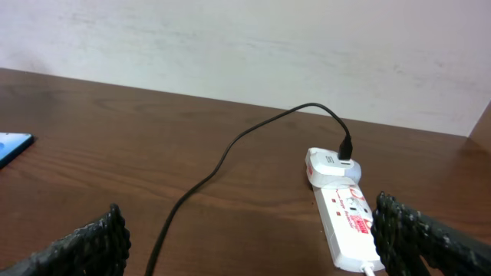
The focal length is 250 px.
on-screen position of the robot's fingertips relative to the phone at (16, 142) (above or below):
Below
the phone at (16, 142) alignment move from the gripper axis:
Left: 34 cm, down: 9 cm
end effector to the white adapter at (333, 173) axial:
21 cm
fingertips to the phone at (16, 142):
44 cm
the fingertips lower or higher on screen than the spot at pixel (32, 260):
Higher
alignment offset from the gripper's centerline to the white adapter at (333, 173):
Right: 12 cm, down: 11 cm
